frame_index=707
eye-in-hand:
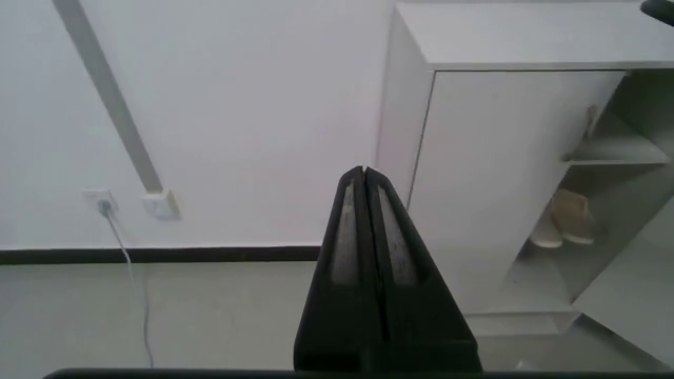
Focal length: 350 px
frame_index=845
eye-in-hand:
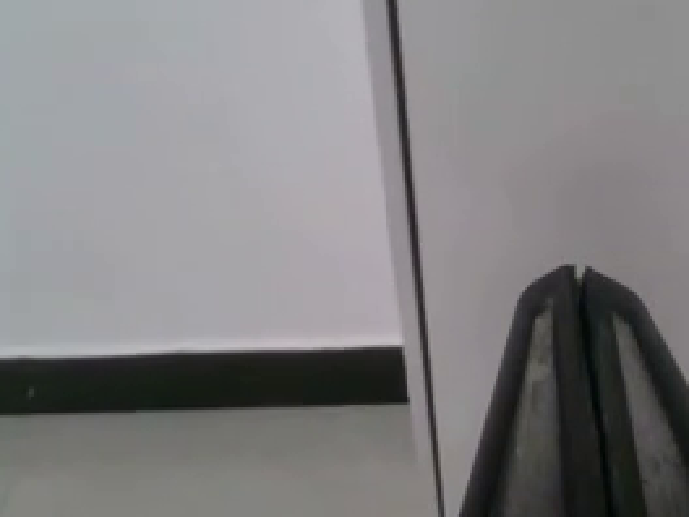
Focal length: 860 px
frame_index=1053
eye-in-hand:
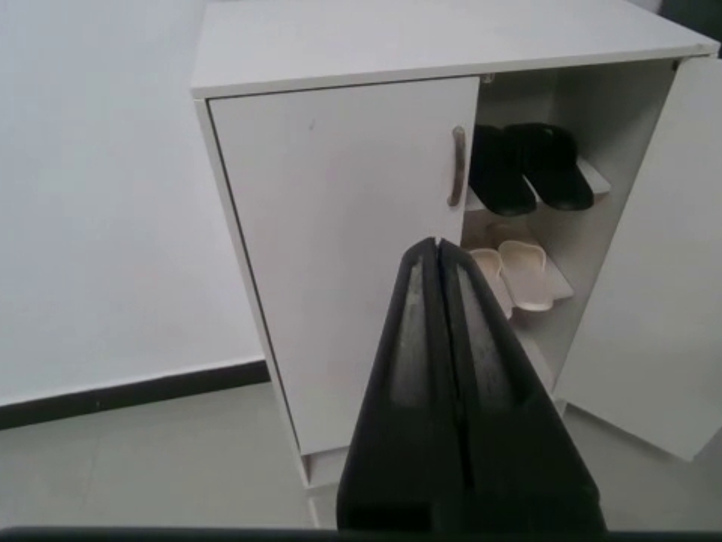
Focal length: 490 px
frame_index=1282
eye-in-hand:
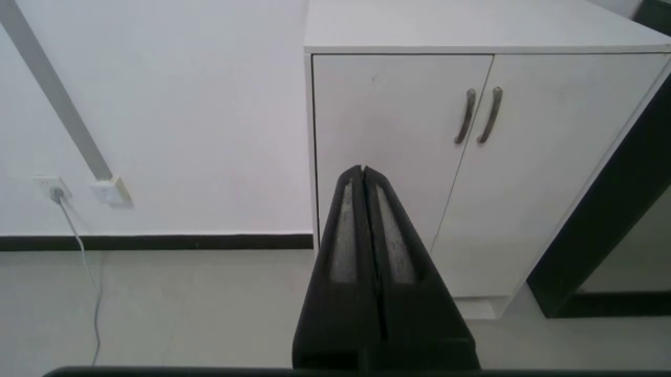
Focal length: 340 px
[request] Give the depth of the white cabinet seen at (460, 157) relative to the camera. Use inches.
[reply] 22.9
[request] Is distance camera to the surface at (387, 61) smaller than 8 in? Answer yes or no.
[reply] No
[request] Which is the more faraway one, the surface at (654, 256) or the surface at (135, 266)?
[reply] surface at (135, 266)
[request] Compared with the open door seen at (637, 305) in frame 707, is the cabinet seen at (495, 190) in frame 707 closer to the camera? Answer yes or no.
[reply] Yes
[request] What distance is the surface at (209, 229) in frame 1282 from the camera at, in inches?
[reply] 43.6
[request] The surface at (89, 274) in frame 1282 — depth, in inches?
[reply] 42.9
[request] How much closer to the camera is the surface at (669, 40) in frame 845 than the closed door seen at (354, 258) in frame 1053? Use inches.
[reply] 9.6
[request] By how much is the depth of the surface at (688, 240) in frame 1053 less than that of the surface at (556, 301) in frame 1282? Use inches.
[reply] 13.4
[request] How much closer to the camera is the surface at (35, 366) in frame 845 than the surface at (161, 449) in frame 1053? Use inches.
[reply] 6.4
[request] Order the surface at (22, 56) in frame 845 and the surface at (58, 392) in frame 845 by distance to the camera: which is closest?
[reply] surface at (22, 56) in frame 845
